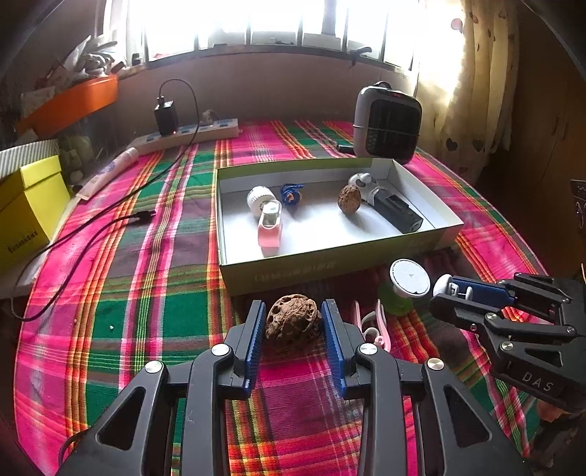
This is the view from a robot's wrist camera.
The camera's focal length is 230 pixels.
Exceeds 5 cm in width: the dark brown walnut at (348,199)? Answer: no
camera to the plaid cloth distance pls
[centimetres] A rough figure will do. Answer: 16 cm
